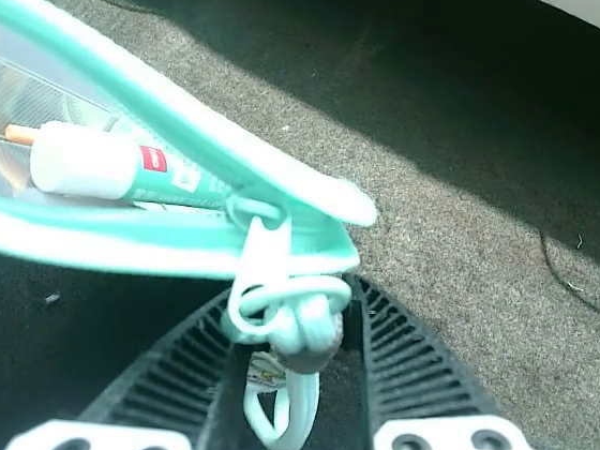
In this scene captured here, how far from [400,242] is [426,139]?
0.238 feet

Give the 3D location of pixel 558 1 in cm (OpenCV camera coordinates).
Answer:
(18.5, -16.0, 33.8)

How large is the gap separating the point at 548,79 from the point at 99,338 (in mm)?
318

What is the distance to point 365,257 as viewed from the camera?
10.68 inches

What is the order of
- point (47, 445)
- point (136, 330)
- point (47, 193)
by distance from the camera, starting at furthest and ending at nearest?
point (136, 330) > point (47, 193) > point (47, 445)

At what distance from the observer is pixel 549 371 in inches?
9.79

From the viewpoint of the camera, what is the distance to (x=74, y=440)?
74 mm

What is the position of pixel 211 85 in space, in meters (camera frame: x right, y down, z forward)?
(-0.058, -0.091, 0.316)

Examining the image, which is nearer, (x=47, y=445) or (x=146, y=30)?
(x=47, y=445)

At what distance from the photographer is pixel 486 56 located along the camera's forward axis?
0.327 meters

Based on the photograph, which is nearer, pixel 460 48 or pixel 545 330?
pixel 545 330

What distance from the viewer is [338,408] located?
0.792 feet

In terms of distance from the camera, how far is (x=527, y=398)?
0.244 meters

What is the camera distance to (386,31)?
0.334m

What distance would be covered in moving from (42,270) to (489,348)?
0.242 meters

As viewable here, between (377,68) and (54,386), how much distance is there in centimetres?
26.5

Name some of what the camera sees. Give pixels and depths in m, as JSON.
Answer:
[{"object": "cloth", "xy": [582, 280], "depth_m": 0.267}, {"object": "white tube", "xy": [90, 162], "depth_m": 0.135}]

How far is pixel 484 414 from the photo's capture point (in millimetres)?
83
